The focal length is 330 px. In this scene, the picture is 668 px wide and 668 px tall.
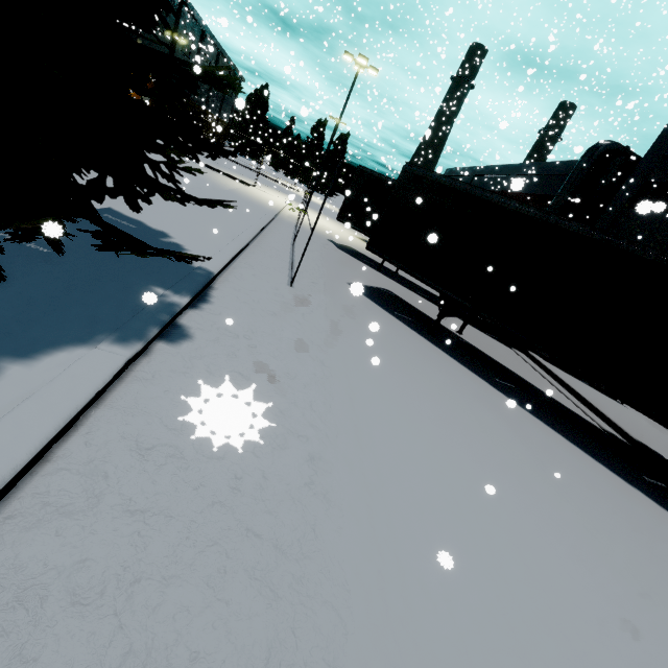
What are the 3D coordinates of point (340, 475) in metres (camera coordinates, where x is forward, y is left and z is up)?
(3.72, -0.08, -1.57)

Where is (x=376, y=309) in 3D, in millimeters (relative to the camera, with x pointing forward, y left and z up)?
(10375, -1313, 762)

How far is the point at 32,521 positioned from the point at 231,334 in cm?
327

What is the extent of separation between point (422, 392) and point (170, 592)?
17.1 feet

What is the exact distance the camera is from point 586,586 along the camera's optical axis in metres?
3.82

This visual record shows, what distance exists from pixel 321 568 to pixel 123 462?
1.81 metres

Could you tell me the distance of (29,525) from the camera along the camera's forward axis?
2.10 meters

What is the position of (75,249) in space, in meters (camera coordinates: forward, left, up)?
(5.13, 3.97, 1.29)

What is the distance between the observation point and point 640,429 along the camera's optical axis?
9.98 metres

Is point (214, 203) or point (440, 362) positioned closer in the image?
point (214, 203)

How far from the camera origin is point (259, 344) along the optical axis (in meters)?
5.25

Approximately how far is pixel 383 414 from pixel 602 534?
3.56 metres

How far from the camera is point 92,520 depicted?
89.1 inches

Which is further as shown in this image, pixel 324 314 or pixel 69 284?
pixel 324 314

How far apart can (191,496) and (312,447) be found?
141cm

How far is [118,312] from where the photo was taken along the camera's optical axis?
13.6ft

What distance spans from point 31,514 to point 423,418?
4.92 m

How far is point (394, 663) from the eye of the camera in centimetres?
238

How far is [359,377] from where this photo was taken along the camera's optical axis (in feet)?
19.5

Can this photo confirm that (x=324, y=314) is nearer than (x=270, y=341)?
No

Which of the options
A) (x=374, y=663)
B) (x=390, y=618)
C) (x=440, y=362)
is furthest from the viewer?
(x=440, y=362)

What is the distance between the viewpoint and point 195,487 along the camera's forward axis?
2773 mm

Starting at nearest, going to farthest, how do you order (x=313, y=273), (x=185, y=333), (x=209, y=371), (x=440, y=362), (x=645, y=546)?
(x=209, y=371) → (x=185, y=333) → (x=645, y=546) → (x=440, y=362) → (x=313, y=273)
